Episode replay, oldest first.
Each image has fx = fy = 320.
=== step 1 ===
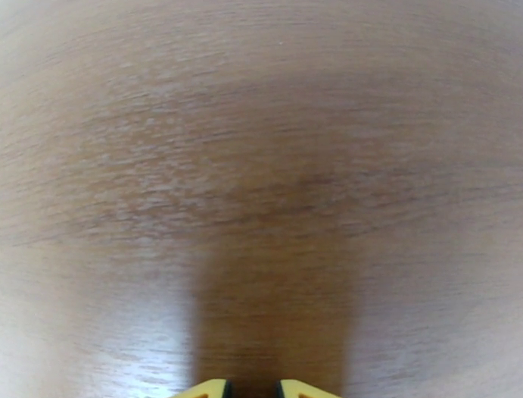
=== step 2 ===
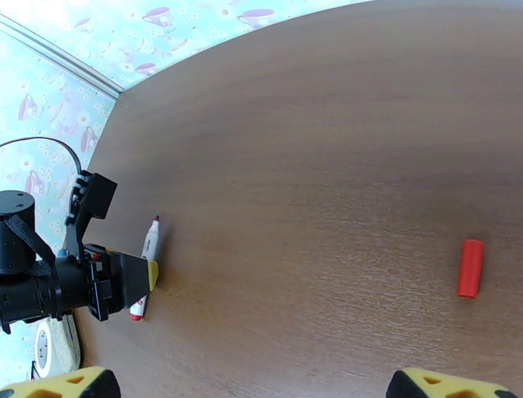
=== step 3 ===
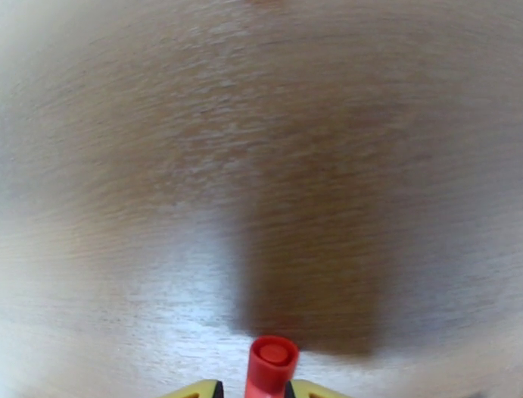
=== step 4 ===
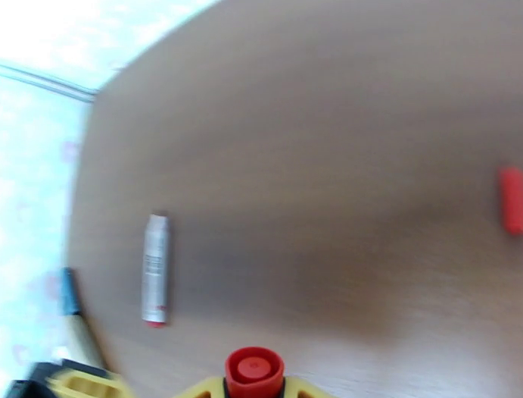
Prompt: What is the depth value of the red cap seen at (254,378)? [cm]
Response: 7.1 centimetres.

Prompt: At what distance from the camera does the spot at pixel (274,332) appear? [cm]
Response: 24.2 centimetres.

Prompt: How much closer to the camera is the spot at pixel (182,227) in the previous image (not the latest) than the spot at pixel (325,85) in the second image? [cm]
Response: 22.4 centimetres.

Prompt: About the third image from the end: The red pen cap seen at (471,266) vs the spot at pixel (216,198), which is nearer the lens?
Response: The red pen cap seen at (471,266).

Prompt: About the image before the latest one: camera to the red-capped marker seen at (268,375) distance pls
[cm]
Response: 8.7 centimetres.

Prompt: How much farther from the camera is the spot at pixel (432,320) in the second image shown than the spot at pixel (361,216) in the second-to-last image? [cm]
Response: 9.6 centimetres.

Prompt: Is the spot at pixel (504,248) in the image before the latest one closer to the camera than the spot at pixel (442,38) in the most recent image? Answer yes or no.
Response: Yes.

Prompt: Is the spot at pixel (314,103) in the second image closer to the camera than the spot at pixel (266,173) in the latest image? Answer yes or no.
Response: No.

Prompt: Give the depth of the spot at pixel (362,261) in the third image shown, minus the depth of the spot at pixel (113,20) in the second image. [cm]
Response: -41.1 centimetres.

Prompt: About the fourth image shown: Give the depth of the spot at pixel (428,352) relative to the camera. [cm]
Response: 16.9 centimetres.

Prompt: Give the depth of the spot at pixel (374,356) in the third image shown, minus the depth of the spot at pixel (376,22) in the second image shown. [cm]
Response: -22.4 centimetres.

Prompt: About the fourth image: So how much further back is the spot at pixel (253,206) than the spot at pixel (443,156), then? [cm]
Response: 9.3 centimetres.

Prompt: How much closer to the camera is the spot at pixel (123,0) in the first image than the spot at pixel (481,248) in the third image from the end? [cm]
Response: 8.7 centimetres.

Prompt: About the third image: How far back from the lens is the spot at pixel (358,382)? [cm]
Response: 9.9 centimetres.

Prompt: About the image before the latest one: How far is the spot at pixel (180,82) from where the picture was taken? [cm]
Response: 9.3 centimetres.

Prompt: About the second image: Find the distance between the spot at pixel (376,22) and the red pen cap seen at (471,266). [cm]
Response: 29.9 centimetres.

